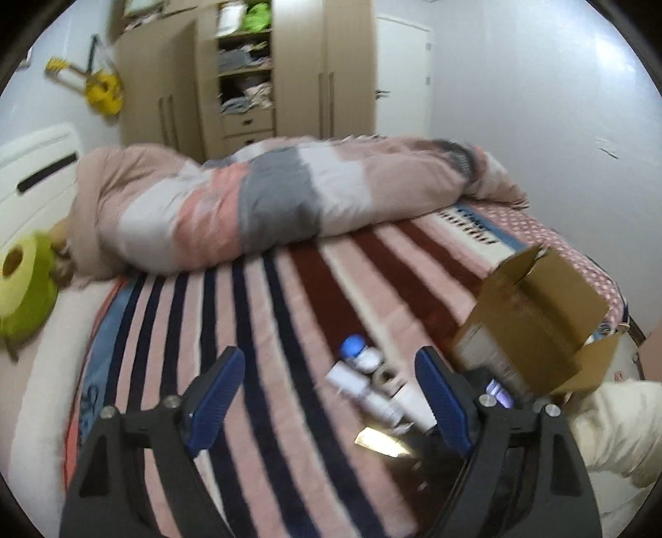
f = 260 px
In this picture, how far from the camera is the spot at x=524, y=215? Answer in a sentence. Measured from the camera, the spot at x=524, y=215 is 77.3 cm away.
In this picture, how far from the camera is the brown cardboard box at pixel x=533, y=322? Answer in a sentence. Measured from the camera, the brown cardboard box at pixel x=533, y=322 is 18.9 cm away.
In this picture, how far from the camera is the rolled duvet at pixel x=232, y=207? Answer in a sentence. Measured from the camera, the rolled duvet at pixel x=232, y=207 is 52.1 cm away.
